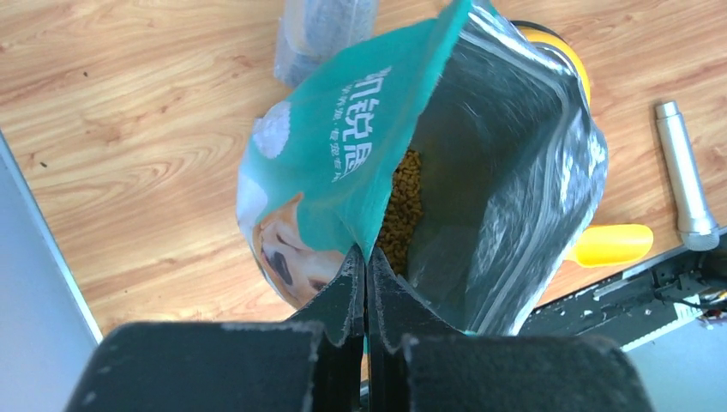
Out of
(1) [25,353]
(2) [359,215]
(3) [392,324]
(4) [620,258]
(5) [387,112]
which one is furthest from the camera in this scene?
(4) [620,258]

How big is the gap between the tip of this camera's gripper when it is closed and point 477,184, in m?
0.083

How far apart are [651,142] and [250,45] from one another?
1.991 feet

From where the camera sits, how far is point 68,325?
45.9 centimetres

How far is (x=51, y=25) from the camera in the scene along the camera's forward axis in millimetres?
424

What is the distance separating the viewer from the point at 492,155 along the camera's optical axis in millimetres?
193

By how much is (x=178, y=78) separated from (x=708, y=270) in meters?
0.828

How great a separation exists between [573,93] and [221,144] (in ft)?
1.358

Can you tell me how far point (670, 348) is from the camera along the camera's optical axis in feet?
2.021

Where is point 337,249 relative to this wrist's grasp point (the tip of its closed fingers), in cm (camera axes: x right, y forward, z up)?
(-1.2, 0.3, 0.1)

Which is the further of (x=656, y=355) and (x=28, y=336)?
(x=656, y=355)

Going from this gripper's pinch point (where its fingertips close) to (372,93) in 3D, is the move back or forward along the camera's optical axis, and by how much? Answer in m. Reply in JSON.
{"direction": "forward", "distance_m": 0.021}

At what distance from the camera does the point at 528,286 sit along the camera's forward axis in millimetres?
163

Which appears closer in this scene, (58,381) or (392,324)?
(392,324)

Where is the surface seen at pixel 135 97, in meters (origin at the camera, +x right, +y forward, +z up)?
(-0.286, 0.446, 0.136)

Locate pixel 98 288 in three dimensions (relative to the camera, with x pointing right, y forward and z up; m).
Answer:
(-0.343, 0.461, -0.099)

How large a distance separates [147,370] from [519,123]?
0.606ft

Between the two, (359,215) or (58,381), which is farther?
(58,381)

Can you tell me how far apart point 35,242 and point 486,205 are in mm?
543

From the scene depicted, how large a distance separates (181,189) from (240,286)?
0.145 m

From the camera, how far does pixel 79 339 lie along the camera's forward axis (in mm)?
467

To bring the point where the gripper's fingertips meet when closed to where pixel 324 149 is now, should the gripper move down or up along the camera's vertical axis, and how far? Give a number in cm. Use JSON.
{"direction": "up", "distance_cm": 4.6}

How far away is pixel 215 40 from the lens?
0.454 meters

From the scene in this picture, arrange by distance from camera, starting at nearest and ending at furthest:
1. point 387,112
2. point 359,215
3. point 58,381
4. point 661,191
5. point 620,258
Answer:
point 359,215
point 387,112
point 58,381
point 620,258
point 661,191

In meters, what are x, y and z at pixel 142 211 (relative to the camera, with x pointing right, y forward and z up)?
(-0.285, 0.460, -0.002)

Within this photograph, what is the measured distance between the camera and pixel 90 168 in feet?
1.462

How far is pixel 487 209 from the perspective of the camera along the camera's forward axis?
18.5cm
